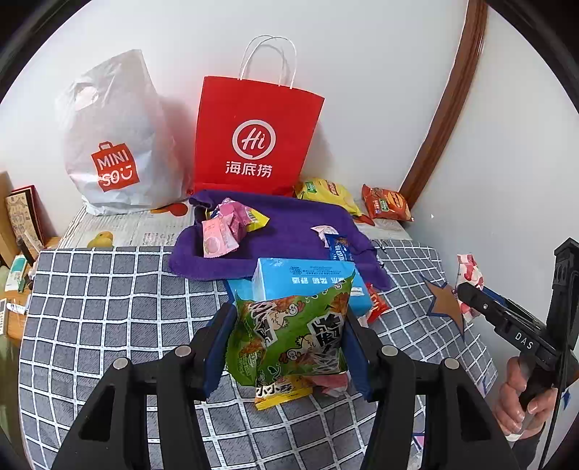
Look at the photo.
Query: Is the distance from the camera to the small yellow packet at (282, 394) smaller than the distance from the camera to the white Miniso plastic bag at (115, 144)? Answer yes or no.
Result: Yes
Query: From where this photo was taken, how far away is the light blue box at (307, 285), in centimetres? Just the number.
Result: 27.9
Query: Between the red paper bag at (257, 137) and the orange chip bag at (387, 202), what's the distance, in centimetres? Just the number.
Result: 44.7
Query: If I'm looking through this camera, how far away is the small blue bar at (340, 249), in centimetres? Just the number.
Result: 41.1
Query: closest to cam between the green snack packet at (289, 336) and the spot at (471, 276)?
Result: green snack packet at (289, 336)
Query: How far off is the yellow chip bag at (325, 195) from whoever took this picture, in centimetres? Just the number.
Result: 53.5
